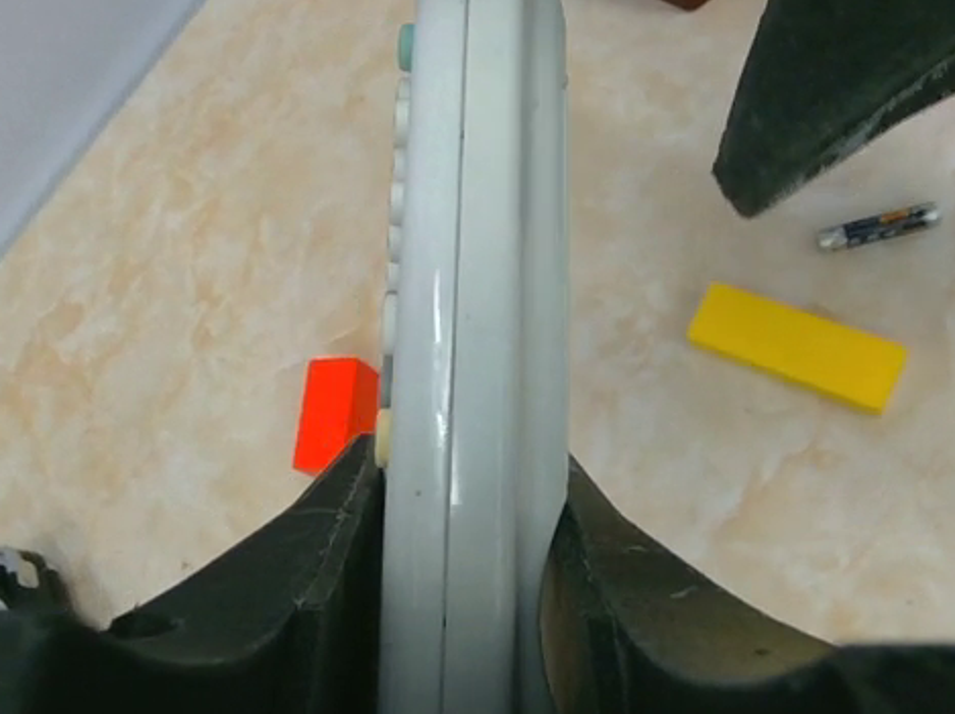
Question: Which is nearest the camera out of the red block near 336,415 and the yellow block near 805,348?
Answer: yellow block

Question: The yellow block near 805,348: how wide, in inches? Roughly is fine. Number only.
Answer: 1

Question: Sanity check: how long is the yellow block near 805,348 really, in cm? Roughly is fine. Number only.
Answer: 8

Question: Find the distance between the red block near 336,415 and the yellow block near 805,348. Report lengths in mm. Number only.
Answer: 191

